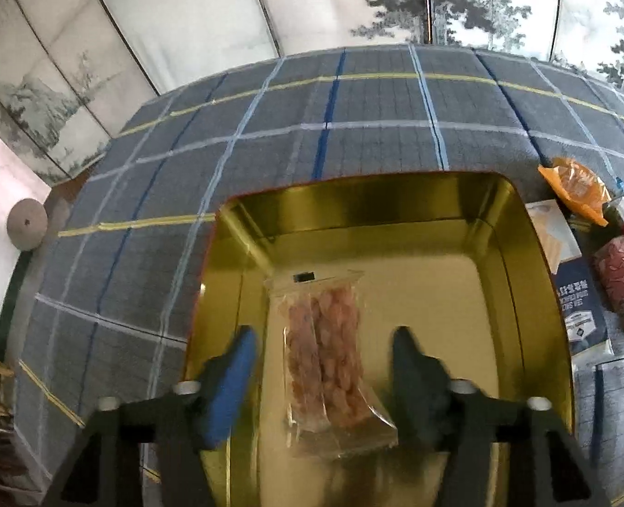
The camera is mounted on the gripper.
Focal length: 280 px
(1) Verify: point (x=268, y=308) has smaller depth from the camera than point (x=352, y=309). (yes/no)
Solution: No
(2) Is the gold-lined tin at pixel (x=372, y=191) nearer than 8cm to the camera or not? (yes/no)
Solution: No
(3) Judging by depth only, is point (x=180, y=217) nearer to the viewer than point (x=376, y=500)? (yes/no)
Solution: No
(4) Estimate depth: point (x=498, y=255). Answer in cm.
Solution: 14.9cm
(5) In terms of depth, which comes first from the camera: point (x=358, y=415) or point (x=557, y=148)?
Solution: Point (x=358, y=415)
